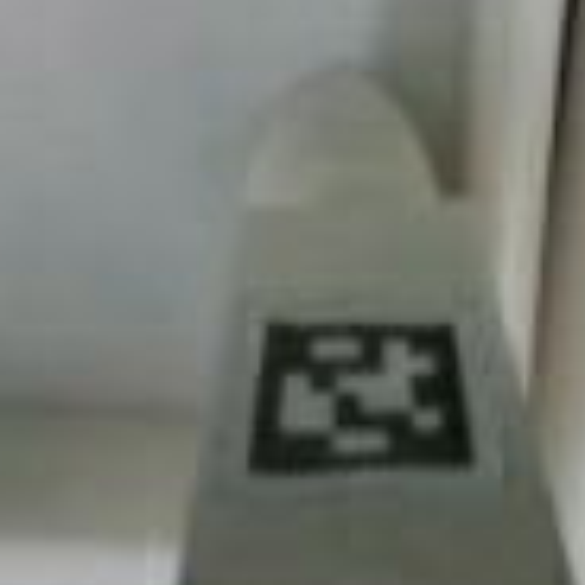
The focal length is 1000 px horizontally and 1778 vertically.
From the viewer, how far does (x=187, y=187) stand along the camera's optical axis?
0.16m

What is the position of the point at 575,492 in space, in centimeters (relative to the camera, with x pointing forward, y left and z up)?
(14.3, -4.0, -1.6)

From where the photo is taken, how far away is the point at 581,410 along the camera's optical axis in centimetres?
14.1

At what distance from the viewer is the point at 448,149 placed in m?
0.16

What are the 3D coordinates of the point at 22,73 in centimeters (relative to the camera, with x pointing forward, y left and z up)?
(15.7, 4.2, 1.9)

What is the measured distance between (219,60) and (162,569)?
4.5 cm

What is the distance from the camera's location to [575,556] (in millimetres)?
145

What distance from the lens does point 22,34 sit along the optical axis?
15.5cm

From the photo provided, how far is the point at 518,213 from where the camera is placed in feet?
0.50

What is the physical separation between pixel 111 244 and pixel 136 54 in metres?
0.02

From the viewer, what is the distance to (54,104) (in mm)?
158

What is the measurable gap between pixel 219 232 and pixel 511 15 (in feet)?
0.16

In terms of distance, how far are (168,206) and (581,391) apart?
6.6cm

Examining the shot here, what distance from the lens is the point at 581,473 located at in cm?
14.2

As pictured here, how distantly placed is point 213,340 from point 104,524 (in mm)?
25

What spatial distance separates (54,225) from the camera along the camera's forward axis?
0.16 metres

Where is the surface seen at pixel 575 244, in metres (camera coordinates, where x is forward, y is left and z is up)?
(0.143, -0.041, 0.004)
